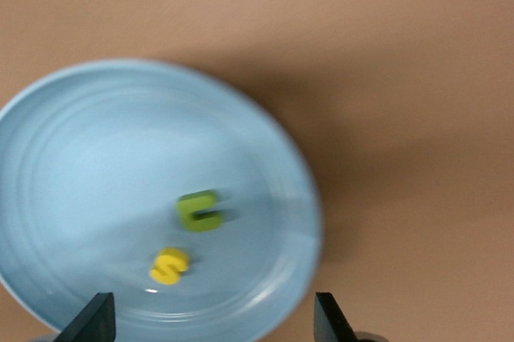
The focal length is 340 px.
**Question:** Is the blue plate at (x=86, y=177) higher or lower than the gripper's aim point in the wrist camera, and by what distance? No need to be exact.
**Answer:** Up: 6 centimeters

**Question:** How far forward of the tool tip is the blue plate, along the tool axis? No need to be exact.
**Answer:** 4 centimeters

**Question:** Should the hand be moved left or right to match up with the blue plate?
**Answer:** Left

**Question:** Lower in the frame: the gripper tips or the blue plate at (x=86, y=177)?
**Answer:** The gripper tips

